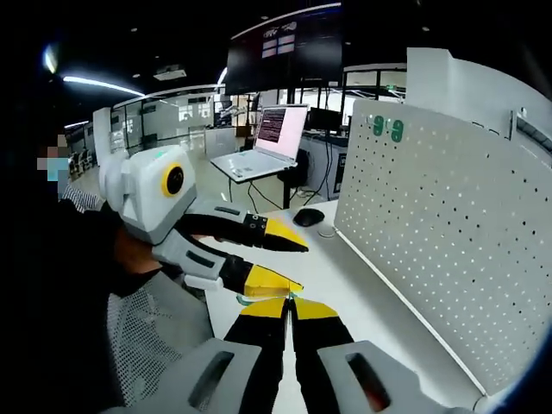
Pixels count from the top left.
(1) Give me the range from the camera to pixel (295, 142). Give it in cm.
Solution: 66.7 cm
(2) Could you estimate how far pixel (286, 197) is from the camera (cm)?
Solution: 93.0 cm
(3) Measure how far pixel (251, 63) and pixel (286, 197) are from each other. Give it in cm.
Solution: 68.2 cm
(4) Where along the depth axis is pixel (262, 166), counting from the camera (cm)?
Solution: 68.9 cm
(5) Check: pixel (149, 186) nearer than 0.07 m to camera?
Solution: No
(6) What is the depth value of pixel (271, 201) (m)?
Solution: 2.392 m
